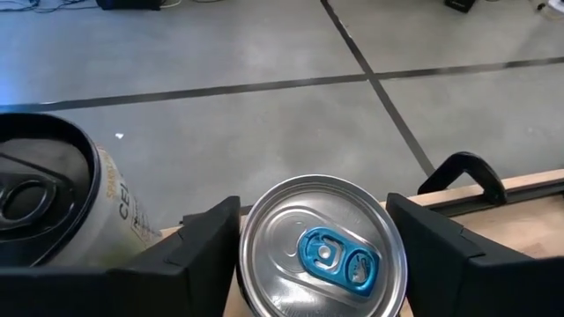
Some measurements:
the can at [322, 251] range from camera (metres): 0.1
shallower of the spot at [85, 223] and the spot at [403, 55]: spot at [85, 223]
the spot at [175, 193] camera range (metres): 1.4
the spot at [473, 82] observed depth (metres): 2.2
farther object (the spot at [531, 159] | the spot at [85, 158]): spot at [531, 159]
